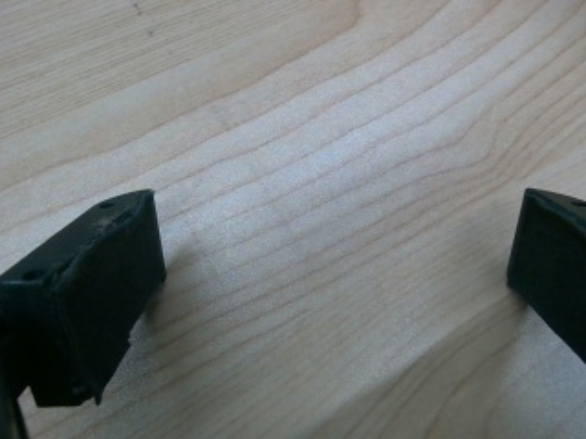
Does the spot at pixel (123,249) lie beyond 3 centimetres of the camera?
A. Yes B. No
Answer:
A
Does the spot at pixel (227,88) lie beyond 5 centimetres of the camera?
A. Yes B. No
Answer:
A
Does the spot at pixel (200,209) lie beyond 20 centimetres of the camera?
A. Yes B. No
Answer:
B
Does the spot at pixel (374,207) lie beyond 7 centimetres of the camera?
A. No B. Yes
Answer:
B
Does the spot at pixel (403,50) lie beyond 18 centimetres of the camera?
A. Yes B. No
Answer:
B
